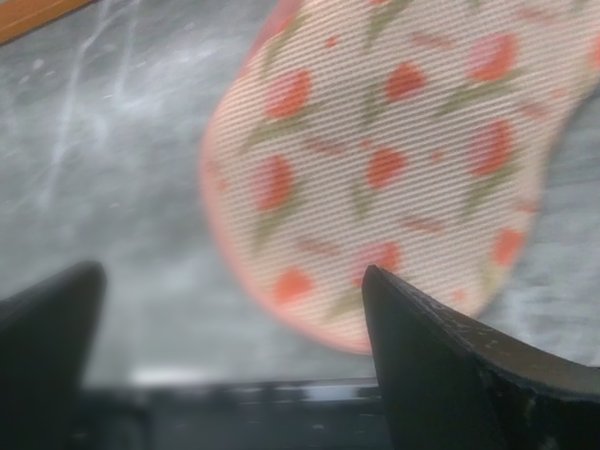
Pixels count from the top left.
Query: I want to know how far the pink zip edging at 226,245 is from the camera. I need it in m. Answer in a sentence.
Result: Measured from the camera, the pink zip edging at 226,245 is 0.259 m away.
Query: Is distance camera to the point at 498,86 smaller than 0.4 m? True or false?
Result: true
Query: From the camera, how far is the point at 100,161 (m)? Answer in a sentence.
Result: The distance between the lens and the point at 100,161 is 0.297 m.
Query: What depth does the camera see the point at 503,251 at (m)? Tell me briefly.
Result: The depth at the point at 503,251 is 0.267 m.
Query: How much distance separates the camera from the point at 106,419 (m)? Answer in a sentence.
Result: The z-distance from the camera to the point at 106,419 is 0.296 m.
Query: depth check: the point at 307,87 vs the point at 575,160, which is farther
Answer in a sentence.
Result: Of the point at 307,87 and the point at 575,160, the one farther from the camera is the point at 575,160.
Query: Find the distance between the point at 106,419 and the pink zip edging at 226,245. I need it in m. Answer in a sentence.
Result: In the real scene, the point at 106,419 and the pink zip edging at 226,245 are separated by 0.143 m, point to point.
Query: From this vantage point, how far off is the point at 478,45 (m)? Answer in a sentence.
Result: In this image, the depth of the point at 478,45 is roughly 0.252 m.
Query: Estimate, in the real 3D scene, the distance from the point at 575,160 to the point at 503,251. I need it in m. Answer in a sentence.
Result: The real-world distance between the point at 575,160 and the point at 503,251 is approximately 0.086 m.
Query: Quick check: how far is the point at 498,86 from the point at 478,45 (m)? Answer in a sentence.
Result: Between the point at 498,86 and the point at 478,45, the distance is 0.023 m.
